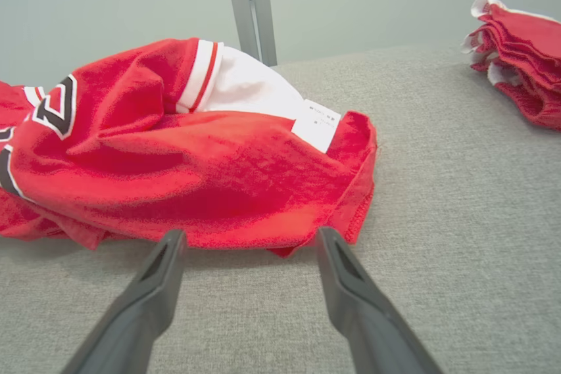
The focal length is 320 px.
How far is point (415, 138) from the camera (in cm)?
25.0
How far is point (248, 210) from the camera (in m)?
0.19
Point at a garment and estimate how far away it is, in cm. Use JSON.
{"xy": [155, 148], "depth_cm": 17.6}
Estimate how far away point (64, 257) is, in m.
0.24
